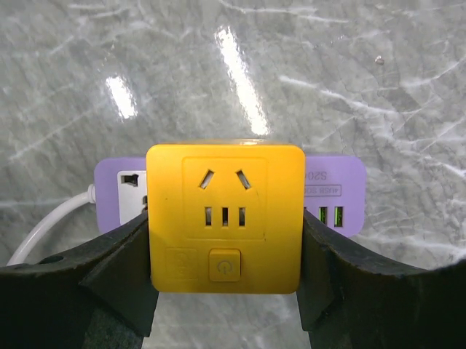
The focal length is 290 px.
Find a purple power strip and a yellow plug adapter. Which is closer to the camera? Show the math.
Purple power strip: at (336, 177), depth ≈ 16.3 cm
Yellow plug adapter: at (226, 203), depth ≈ 10.5 cm
Compare the depths: 10.5 < 16.3
Closer to the camera: yellow plug adapter
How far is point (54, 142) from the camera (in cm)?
19.8
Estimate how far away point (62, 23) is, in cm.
19.2
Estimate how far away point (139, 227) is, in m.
0.105
